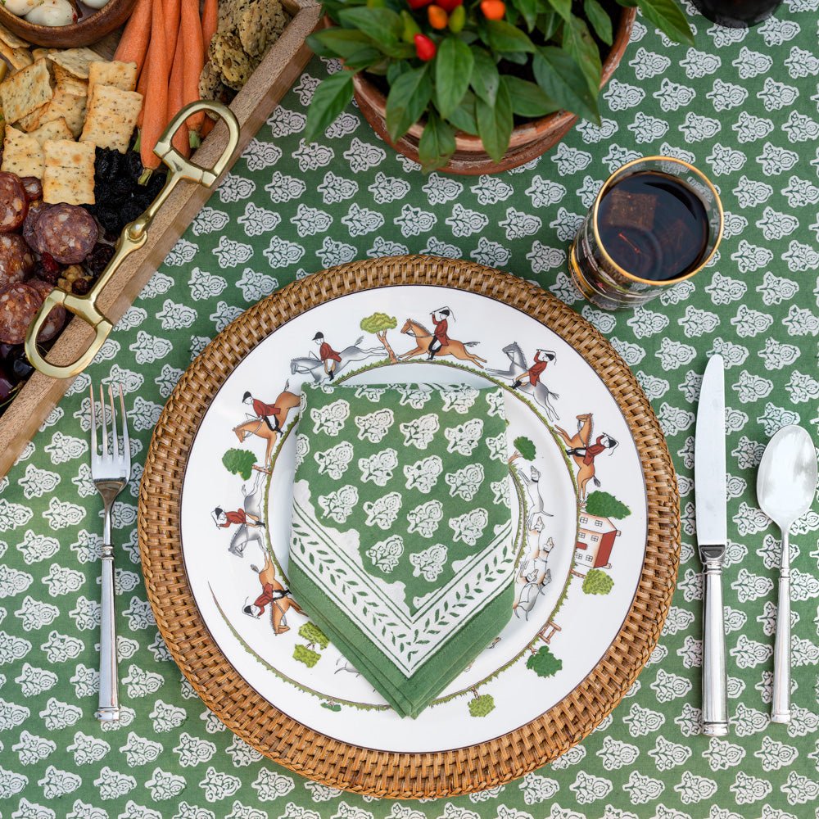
**What's the range from the camera to the silver fork at (109, 490)? (in centimeters) Answer in JSON.**
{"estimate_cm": 70.8}

**I want to know how far the silver knife at (713, 542) is from the camera. (in centimeters) Answer in JSON.**
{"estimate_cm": 69.4}

**42 cm — is the terracotta plant pot at (473, 146) closer than that to the camera? Answer in JSON.**
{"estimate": false}

**Find the distance between the green folded napkin at (404, 530) and the camera. (in centimeters) Answer in JSON.**
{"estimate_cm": 67.2}

**How far away from the viewer does the wicker rattan charger plate at (328, 748) sit? (in centimeters) Answer in JSON.**
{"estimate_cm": 67.1}

**Tell me the distance from the viewpoint to the spot at (667, 671). (in centimeters) Answer in JSON.**
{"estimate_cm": 70.5}

**Distance of the spot at (55, 510) from the lens? (in centimeters) Answer in JSON.**
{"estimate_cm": 71.8}

